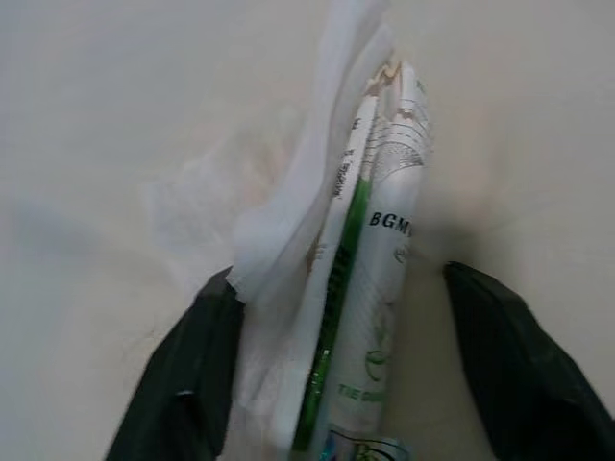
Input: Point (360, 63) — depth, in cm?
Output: roughly 10.5 centimetres
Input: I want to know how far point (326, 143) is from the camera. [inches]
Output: roughly 3.8 inches
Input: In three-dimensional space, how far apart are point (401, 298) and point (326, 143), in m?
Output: roughly 0.043 metres
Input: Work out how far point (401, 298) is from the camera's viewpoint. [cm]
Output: roughly 9.7 centimetres
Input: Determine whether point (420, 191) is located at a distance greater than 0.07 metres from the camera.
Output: yep
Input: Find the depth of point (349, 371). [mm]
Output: roughly 83 millimetres
